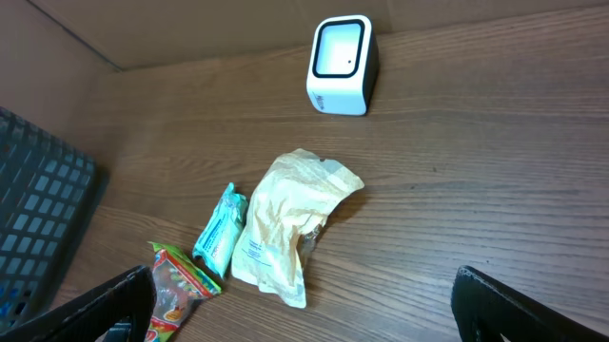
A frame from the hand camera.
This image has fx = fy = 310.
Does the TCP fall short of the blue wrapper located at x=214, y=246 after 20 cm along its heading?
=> Yes
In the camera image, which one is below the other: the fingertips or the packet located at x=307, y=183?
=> The fingertips
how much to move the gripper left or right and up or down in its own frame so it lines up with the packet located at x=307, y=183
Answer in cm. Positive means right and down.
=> (0.6, 11.1)
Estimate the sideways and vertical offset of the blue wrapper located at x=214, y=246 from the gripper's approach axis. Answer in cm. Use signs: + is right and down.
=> (-12.9, 21.8)
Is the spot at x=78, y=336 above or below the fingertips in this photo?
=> Below
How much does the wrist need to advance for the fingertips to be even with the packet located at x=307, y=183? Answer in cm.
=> 28.2
